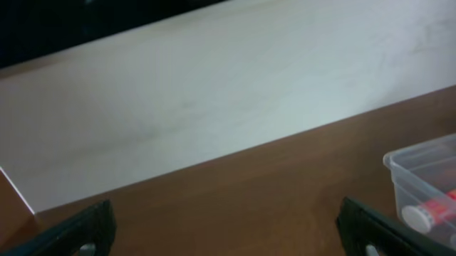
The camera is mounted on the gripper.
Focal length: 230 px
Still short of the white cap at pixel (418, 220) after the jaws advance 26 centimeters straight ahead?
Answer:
nope
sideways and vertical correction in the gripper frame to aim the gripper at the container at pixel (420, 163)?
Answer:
right by 26.1 centimeters; down by 10.8 centimeters
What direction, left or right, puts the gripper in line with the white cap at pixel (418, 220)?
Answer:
right
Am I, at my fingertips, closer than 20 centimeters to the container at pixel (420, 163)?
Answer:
nope
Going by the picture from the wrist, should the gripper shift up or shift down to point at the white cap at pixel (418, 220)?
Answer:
down
